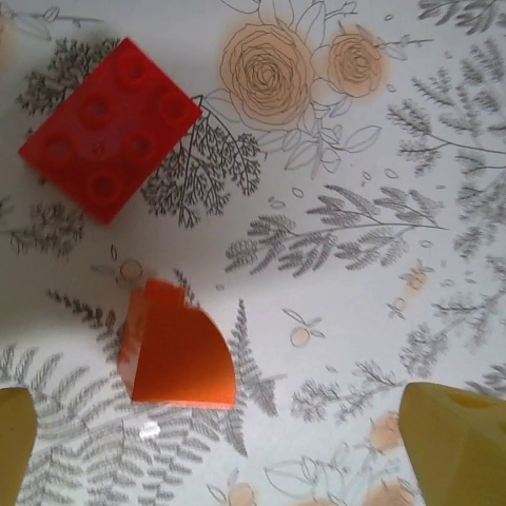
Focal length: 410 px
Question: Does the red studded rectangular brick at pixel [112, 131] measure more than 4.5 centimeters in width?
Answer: no

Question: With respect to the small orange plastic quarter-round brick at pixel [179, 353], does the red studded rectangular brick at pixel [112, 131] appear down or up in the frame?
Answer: up

